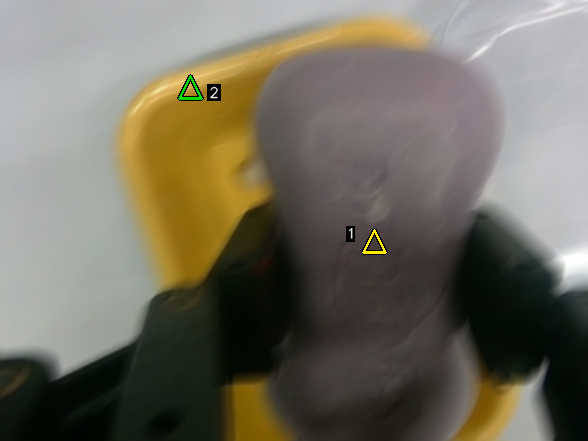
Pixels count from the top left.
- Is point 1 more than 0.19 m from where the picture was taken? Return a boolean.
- False
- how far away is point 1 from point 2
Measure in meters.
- 0.068 m.
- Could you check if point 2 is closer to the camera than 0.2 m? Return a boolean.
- True
